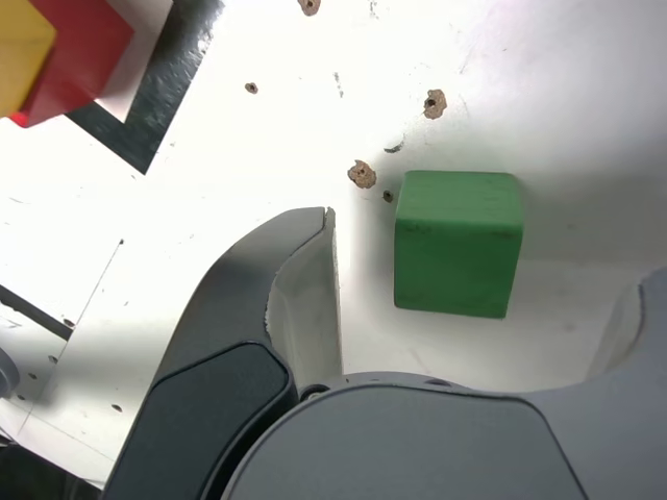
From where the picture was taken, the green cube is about 13 cm away.
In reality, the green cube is 4 cm wide.
